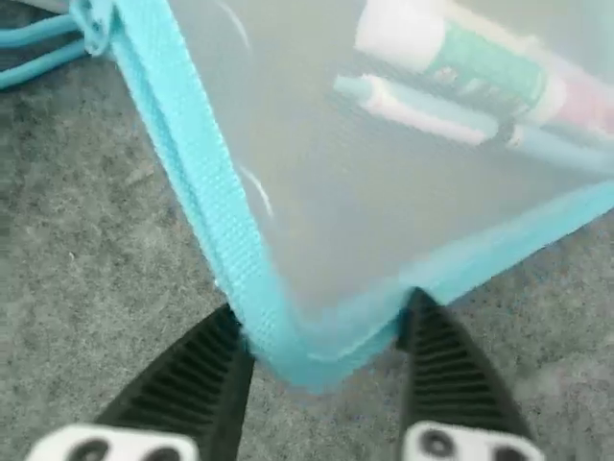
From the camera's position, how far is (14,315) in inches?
6.48

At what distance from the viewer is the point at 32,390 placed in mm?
165

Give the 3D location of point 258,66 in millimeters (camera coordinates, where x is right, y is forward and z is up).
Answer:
(-20, 153, 58)

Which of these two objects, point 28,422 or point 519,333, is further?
point 519,333

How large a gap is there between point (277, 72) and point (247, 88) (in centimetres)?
1.2

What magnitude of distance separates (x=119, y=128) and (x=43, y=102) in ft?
0.096

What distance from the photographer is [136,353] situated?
0.171 metres

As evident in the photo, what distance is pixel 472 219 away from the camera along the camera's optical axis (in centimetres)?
17.1

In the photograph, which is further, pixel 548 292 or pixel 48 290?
pixel 548 292

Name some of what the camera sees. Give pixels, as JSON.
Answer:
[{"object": "pale pen", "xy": [431, 107]}]

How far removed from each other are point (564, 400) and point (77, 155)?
23.2cm

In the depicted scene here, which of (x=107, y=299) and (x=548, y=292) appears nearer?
(x=107, y=299)

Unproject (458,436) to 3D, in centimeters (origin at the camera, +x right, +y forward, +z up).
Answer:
(2.4, 7.5, -3.5)

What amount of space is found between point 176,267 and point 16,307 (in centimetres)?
6.0

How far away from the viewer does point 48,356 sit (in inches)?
6.54

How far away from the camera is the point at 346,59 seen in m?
0.159

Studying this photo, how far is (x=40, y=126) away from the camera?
16.6cm

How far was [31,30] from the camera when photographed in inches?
6.42
